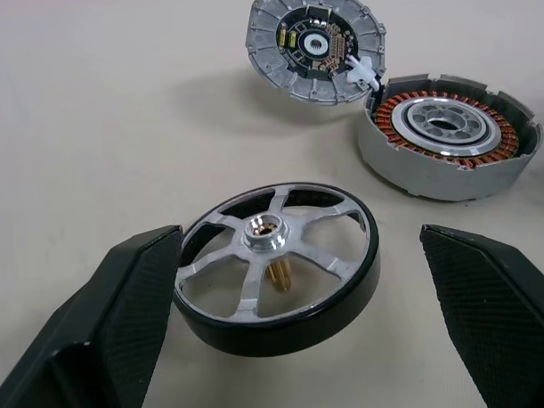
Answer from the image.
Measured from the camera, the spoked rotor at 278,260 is 12.9 cm away.
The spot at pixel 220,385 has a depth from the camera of 11.4 cm.
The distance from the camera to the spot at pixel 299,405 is 11.0 cm.
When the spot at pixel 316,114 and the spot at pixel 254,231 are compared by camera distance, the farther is the spot at pixel 316,114.
